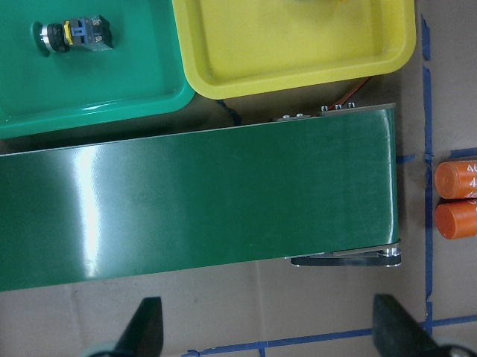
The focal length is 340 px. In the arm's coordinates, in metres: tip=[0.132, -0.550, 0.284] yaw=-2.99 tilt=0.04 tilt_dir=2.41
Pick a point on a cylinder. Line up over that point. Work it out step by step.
Cylinder: at (456, 176)
Going straight down, the gripper lands at: (247, 209)
Offset right in the image ≈ 0.253 m
Offset up in the image ≈ 0.026 m
Image right, in the arm's axes = (cos(yaw), sin(yaw)) = (cos(-2.99), sin(-2.99)) = (-0.989, -0.151)
Image up, in the arm's axes = (-sin(yaw), cos(yaw)) = (0.151, -0.989)
Move = offset right × image right + offset up × image up = 0.253 × (-0.989, -0.151) + 0.026 × (0.151, -0.989) = (-0.246, -0.064) m
Goal = tip + move = (0.132, -0.550) + (-0.246, -0.064) = (-0.114, -0.614) m
Distance to move = √((-0.246)² + (-0.064)²) = 0.254 m
Lined up before moving (within 0.02 m)? 0.254 ≥ 0.02, so no
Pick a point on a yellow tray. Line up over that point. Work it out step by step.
Yellow tray: at (244, 47)
Going straight down, the gripper lands at: (247, 209)
Offset right in the image ≈ 0.001 m
Offset up in the image ≈ 0.182 m
Image right, in the arm's axes = (cos(yaw), sin(yaw)) = (cos(-2.99), sin(-2.99)) = (-0.989, -0.151)
Image up, in the arm's axes = (-sin(yaw), cos(yaw)) = (0.151, -0.989)
Move = offset right × image right + offset up × image up = 0.001 × (-0.989, -0.151) + 0.182 × (0.151, -0.989) = (0.026, -0.180) m
Goal = tip + move = (0.132, -0.550) + (0.026, -0.180) = (0.158, -0.730) m
Distance to move = √(0.026² + (-0.180)²) = 0.182 m
Lined up before moving (within 0.02 m)? 0.182 ≥ 0.02, so no
